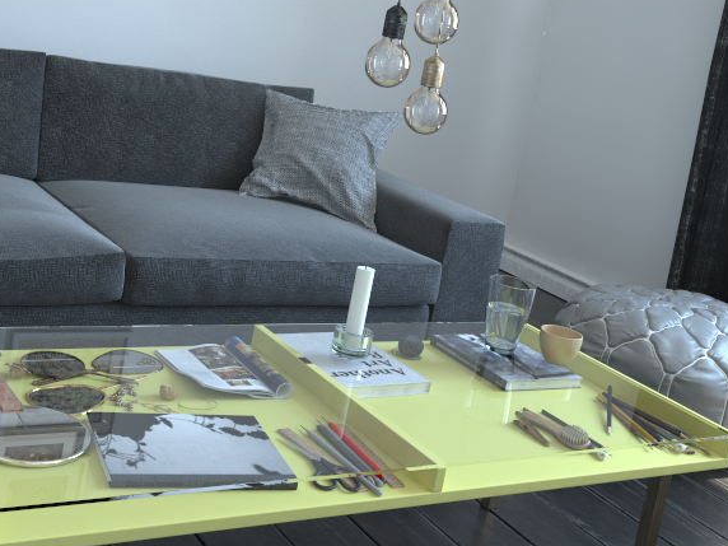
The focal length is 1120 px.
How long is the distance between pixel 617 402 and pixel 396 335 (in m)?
2.51

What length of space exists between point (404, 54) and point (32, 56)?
179cm

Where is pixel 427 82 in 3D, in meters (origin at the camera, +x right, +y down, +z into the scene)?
(0.11, -0.32, 1.86)

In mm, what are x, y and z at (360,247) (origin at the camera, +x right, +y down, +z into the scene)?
(-9, -71, 3128)

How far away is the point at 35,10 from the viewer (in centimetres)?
351

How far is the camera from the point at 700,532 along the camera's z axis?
2723 mm

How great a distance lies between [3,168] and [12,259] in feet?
2.44

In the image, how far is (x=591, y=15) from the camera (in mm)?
4495

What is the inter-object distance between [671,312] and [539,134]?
173 cm

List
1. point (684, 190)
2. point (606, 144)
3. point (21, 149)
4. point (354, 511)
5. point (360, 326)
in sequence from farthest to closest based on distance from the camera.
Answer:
point (606, 144) → point (684, 190) → point (21, 149) → point (360, 326) → point (354, 511)

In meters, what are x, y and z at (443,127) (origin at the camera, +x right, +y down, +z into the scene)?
(0.33, -0.59, 4.57)

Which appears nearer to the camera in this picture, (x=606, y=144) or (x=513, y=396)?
(x=606, y=144)

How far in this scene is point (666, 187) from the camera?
165 inches

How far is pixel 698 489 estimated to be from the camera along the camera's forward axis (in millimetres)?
2970

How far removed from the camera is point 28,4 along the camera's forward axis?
3491 millimetres

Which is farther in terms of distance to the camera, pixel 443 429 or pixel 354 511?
pixel 443 429

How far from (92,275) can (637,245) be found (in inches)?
93.9

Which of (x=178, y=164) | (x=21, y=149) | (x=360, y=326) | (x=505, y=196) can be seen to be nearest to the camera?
(x=360, y=326)

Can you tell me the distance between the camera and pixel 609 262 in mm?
4437

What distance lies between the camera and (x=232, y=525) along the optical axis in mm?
1577

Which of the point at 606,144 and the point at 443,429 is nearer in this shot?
the point at 606,144

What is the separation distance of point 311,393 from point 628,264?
23.7ft

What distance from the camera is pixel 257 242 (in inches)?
116
